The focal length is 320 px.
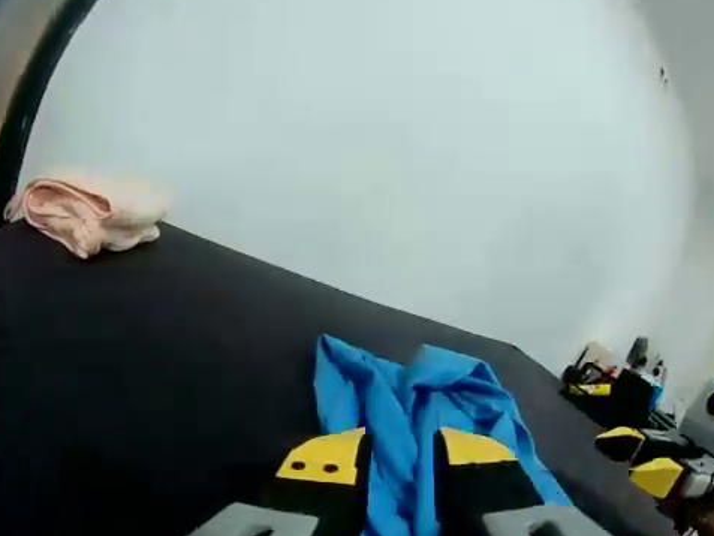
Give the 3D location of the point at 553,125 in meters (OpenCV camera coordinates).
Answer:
(0.492, -0.386, 0.647)

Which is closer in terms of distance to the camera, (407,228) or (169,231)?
(169,231)

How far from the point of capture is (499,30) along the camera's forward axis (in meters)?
0.513

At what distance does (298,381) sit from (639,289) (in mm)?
1857

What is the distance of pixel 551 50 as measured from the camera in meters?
0.564

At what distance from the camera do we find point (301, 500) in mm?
62

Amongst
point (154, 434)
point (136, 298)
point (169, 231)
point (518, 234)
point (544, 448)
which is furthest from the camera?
point (518, 234)

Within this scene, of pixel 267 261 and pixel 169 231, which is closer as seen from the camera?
pixel 169 231

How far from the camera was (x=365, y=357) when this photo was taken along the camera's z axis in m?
0.292

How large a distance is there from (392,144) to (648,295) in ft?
6.327

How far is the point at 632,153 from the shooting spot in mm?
808

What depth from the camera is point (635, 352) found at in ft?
5.085

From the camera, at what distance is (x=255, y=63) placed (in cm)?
42.3

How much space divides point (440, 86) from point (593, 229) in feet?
2.448

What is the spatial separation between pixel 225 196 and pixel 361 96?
28.7 cm

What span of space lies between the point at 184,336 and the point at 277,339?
105 millimetres

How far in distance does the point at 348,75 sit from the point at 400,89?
102 mm

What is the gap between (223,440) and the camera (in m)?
0.162

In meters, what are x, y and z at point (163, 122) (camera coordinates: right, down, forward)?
(-0.320, -0.239, 0.406)

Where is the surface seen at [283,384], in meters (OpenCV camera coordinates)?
(-0.064, 0.097, 0.252)

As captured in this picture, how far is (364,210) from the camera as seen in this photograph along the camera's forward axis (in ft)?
1.912

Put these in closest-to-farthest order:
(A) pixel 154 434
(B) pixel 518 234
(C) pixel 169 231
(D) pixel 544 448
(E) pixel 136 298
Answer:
(A) pixel 154 434 < (E) pixel 136 298 < (D) pixel 544 448 < (C) pixel 169 231 < (B) pixel 518 234

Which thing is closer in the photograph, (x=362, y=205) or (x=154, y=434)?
(x=154, y=434)
